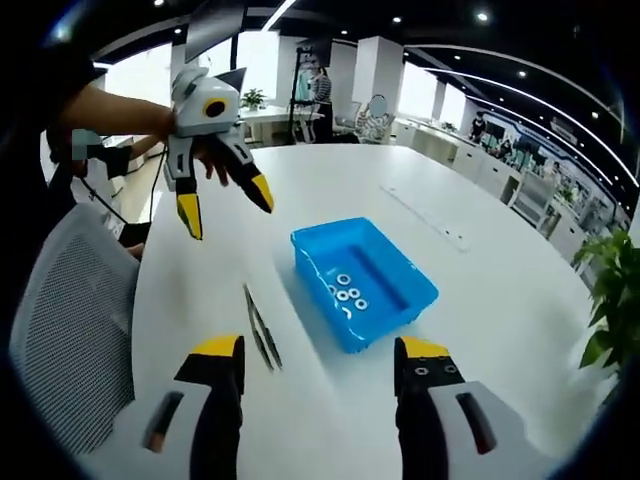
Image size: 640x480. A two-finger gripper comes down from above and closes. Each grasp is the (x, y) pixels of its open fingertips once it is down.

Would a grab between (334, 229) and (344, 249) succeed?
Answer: Yes

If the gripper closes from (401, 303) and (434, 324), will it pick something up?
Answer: Yes

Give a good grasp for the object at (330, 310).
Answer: [[282, 270], [325, 270]]

